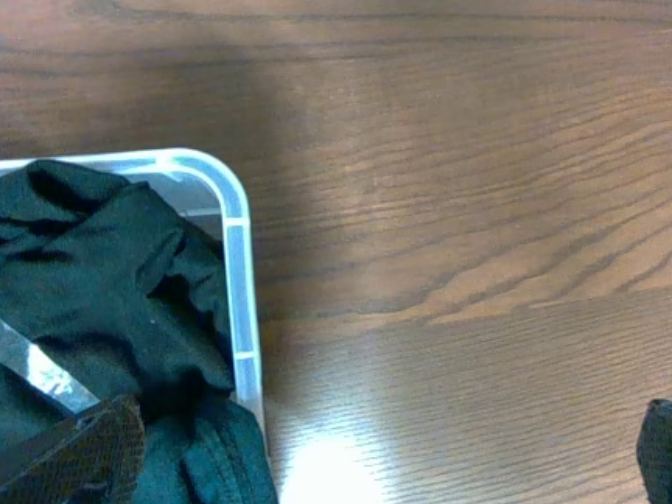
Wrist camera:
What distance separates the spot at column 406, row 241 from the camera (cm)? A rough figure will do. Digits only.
35
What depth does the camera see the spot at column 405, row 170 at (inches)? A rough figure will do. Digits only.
14
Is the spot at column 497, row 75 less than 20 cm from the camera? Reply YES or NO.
NO
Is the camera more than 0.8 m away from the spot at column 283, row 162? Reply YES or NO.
NO
